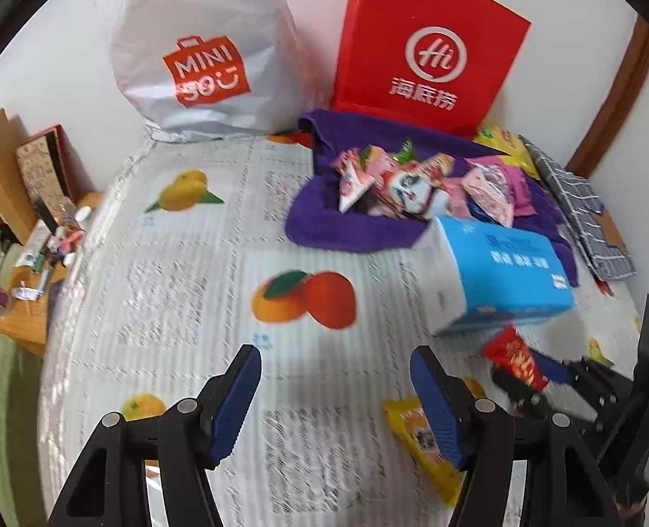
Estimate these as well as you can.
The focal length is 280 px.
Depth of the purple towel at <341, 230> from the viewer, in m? about 0.230 metres
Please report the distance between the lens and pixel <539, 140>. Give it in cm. about 48.6 centimetres
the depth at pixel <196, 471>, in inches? about 1.9 inches
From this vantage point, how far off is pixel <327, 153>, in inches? about 12.1 inches
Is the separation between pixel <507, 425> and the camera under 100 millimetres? yes
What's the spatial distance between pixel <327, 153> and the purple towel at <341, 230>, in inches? about 5.0 inches
